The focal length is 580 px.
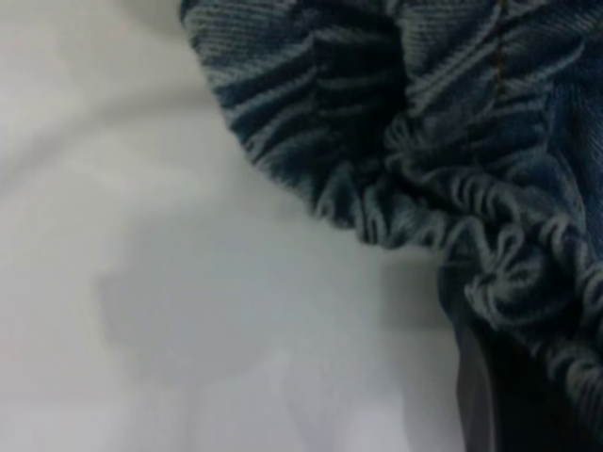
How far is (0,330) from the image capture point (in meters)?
0.167
